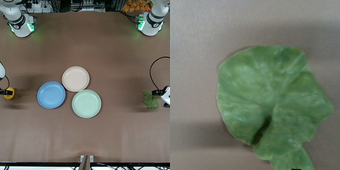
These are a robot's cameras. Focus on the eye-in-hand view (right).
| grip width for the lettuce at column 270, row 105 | 108 mm. |
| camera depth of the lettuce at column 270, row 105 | 201 mm. |
